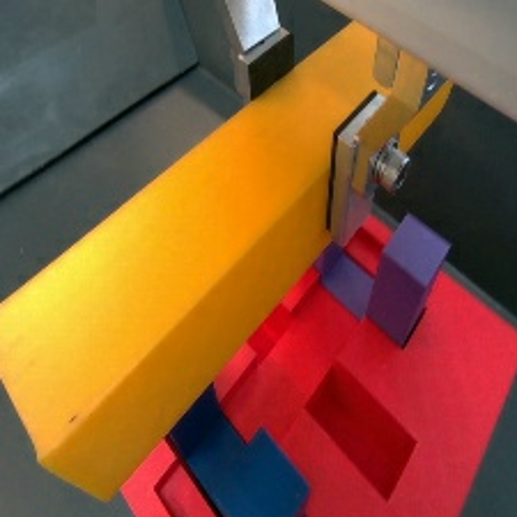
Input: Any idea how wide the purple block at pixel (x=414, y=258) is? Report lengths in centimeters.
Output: 3
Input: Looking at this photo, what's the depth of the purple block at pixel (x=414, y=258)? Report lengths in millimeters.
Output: 211
